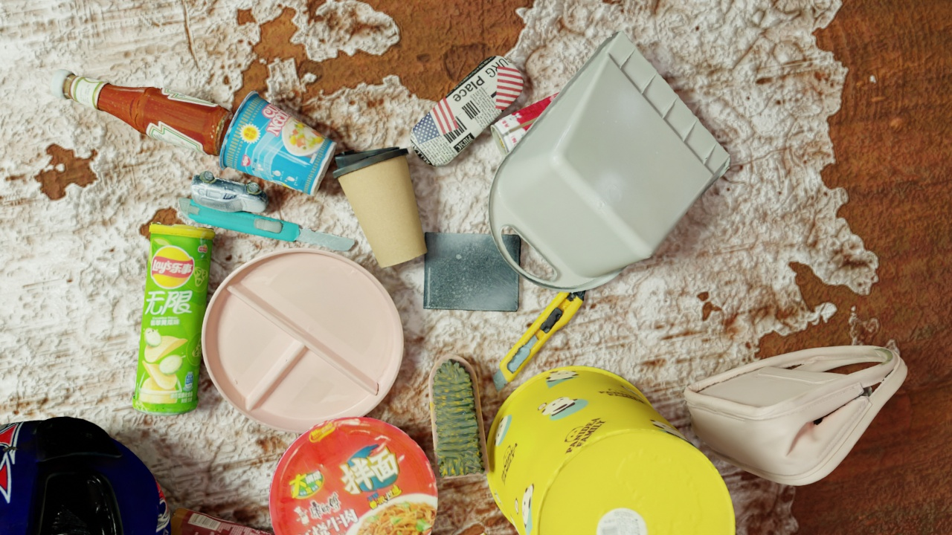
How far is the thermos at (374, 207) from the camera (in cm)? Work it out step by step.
Edge pixels: (368, 150), (391, 266)
Actual span across the view ~ 14.0 cm
Span in the image = sqrt((391 - 368)**2 + (266 - 150)**2) = 118 px
Focal length ~ 680 px
Depth = focal length * actual span / span in the image = 680 * 14.0 / 118 = 80.7 cm
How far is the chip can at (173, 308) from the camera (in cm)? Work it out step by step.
Edge pixels: (181, 224), (163, 415)
Actual span across the view ~ 22.4 cm
Span in the image = sqrt((181 - 163)**2 + (415 - 224)**2) = 192 px
Depth = focal length * actual span / span in the image = 680 * 22.4 / 192 = 79.3 cm
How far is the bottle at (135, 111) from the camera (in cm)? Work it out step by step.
Edge pixels: (51, 82), (225, 133)
Actual span across the view ~ 21.3 cm
Span in the image = sqrt((225 - 51)**2 + (133 - 82)**2) = 181 px
Depth = focal length * actual span / span in the image = 680 * 21.3 / 181 = 80.0 cm
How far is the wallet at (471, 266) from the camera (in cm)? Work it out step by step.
Edge pixels: (424, 276), (519, 276)
Actual span across the view ~ 11.8 cm
Span in the image = 519 - 424 = 95 px
Depth = focal length * actual span / span in the image = 680 * 11.8 / 95 = 84.5 cm
